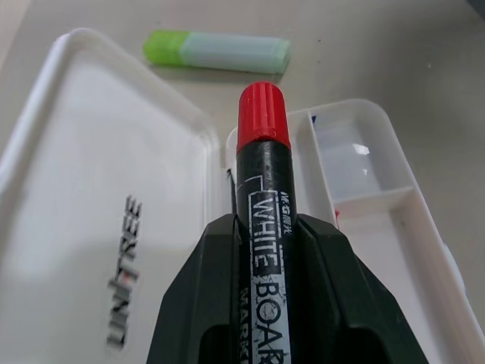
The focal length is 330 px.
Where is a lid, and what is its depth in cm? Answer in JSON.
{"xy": [54, 266], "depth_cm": 9.9}
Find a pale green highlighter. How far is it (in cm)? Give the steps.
Position in the image: (170, 48)
Edges: (215, 68), (218, 34)
Span in the image = sqrt((218 - 215)^2 + (68 - 34)^2) = 34 px
Real span: about 2.6 cm
Depth = focal length * real span / span in the image = 330 * 2.6 / 34 = 25.2 cm
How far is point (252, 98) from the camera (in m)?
0.12
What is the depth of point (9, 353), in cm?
8.2
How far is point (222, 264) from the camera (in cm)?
6.6
